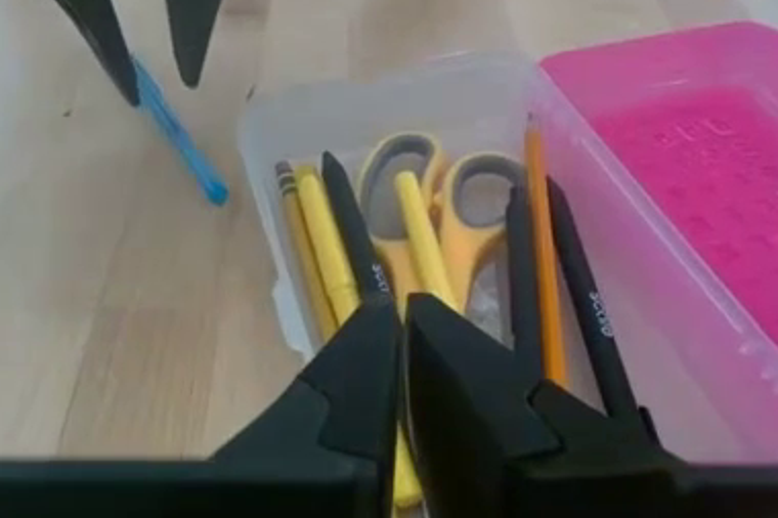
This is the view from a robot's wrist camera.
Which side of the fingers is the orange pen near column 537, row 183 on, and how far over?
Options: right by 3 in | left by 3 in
right by 3 in
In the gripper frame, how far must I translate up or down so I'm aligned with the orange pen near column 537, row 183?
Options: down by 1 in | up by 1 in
down by 1 in
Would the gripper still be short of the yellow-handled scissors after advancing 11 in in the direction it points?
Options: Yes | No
No
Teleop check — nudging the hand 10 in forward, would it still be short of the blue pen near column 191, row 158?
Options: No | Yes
No
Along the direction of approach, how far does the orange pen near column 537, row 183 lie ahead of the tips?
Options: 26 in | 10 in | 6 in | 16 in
6 in
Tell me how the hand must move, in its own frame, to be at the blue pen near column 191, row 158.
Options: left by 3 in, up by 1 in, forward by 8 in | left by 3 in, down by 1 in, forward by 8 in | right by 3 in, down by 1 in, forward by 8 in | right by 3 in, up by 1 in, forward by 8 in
left by 3 in, down by 1 in, forward by 8 in
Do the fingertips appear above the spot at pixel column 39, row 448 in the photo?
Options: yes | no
yes
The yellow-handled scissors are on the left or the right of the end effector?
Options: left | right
right
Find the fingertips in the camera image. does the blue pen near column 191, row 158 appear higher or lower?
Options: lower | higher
higher
